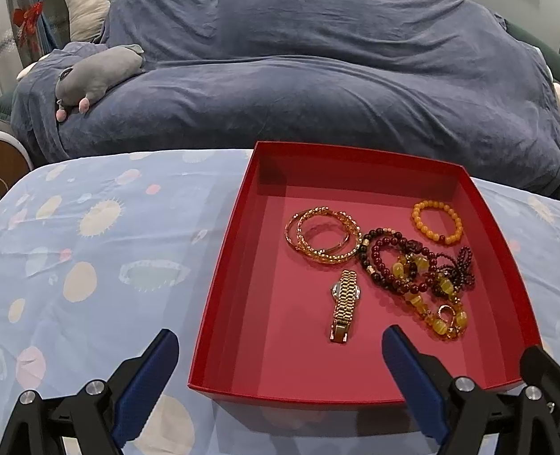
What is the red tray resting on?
It is resting on a table covered with a light blue patterned cloth.
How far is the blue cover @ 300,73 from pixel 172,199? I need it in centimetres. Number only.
66.6
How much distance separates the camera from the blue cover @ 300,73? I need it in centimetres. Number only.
75.6
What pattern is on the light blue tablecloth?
Pale spots and flower-like shapes
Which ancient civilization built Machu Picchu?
The Inca
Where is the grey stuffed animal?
The grey stuffed animal is lying on the sofa.
